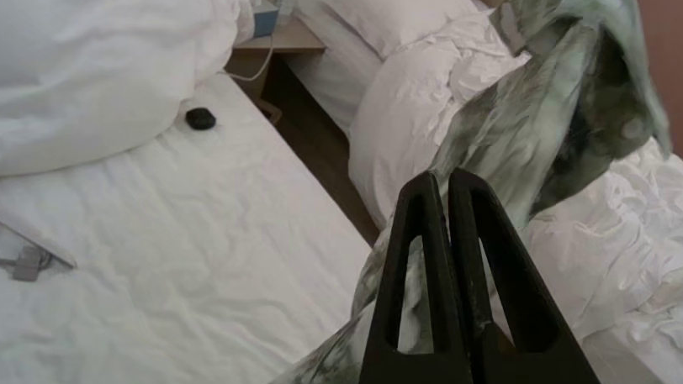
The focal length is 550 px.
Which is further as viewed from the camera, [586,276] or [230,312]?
[586,276]

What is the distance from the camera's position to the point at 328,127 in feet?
6.472

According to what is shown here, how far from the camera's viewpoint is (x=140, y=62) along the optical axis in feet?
3.289

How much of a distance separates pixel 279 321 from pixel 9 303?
371mm

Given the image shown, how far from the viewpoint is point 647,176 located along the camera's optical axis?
4.931 ft

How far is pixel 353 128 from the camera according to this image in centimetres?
163.4

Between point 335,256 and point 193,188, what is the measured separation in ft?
0.966

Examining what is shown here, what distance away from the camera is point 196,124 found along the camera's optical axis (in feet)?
3.873

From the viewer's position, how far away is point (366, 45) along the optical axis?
176.9cm

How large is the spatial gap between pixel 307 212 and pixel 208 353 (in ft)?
1.234

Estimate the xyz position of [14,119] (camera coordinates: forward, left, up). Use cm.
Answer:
(89.0, 50.0, 11.0)

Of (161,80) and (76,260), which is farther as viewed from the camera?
(161,80)

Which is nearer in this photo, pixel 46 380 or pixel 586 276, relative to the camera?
pixel 46 380

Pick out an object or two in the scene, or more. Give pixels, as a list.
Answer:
- shirt (553, 97)

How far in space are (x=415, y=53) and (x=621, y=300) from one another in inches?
35.46

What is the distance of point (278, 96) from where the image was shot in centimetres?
208.3

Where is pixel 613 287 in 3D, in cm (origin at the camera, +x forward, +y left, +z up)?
(116.3, -61.4, -21.7)

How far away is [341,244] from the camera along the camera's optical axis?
41.48 inches
